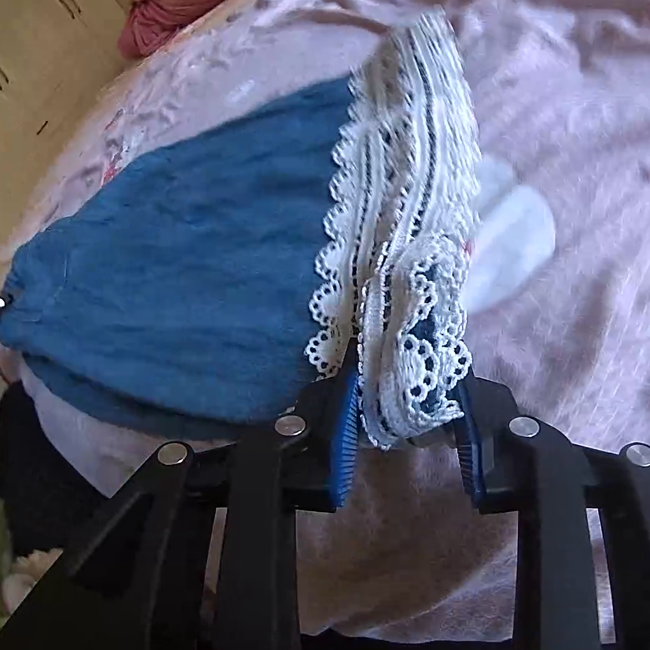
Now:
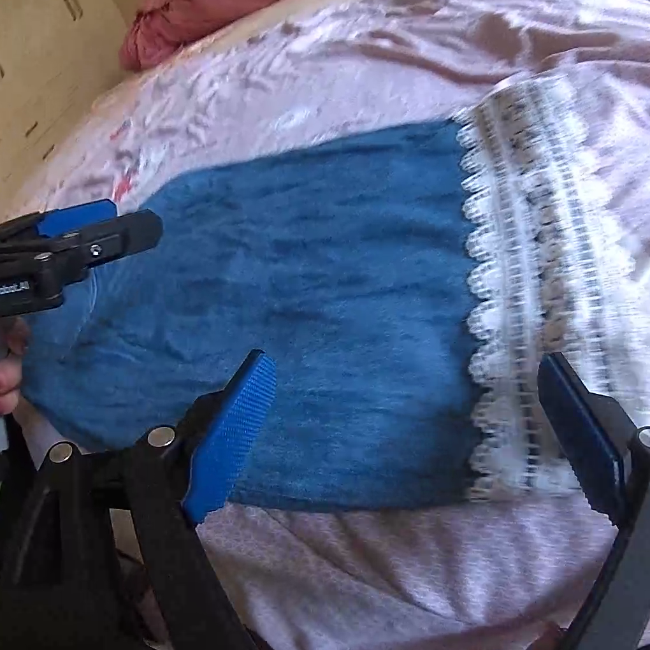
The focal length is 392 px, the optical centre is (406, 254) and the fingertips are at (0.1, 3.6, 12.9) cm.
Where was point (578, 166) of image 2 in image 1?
[448, 99]
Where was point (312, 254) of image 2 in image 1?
[215, 213]
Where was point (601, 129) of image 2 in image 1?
[502, 60]
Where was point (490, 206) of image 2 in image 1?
[354, 149]
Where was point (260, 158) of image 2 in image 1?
[201, 133]
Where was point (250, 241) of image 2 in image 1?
[175, 208]
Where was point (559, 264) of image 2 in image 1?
[399, 199]
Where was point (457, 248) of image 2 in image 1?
[323, 193]
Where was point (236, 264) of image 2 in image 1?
[165, 229]
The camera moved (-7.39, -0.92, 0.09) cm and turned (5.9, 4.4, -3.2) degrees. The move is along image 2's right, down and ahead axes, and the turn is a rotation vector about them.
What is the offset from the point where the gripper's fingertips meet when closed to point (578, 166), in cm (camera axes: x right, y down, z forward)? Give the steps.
Same point in image 1: (448, 99)
Lens distortion: too large to triangulate
Estimated depth ~ 17.4 cm
Right of the camera ~ 8.4 cm
Down from the camera ~ -4.2 cm
Offset = (right, down, depth) - fingertips = (8.4, -4.2, 17.4) - (0.1, 3.6, 12.9) = (8.3, -7.8, 4.5) cm
Between the fingers? no
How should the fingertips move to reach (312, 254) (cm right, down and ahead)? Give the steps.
Same point in image 1: (215, 213)
Lens distortion: too large to triangulate
Estimated depth ~ 19.3 cm
Right of the camera = (x - centre x) * depth / focal length = (312 - 406) * 19.3 / 392 = -4.6 cm
Down from the camera = (y - centre y) * depth / focal length = (254 - 254) * 19.3 / 392 = 0.0 cm
Offset = (right, down, depth) - fingertips = (-4.6, 0.0, 19.3) - (0.1, 3.6, 12.9) = (-4.7, -3.6, 6.4) cm
Between the fingers? no
